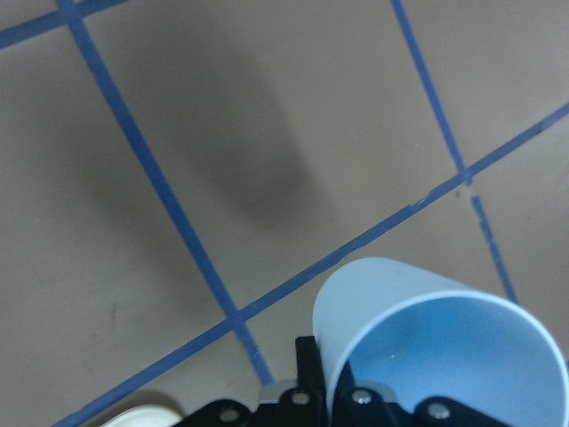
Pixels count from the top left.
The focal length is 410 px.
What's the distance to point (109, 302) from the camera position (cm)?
About 28.4 cm.
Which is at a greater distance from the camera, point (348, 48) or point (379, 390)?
Point (348, 48).
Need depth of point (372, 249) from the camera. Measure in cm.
About 35.1 cm.
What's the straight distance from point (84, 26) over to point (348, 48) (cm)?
About 19.6 cm.
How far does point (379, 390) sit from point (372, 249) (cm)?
About 23.4 cm.
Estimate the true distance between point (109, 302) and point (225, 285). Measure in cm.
About 8.0 cm.
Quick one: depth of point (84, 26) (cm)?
About 27.3 cm.
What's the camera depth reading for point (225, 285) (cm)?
About 31.0 cm.
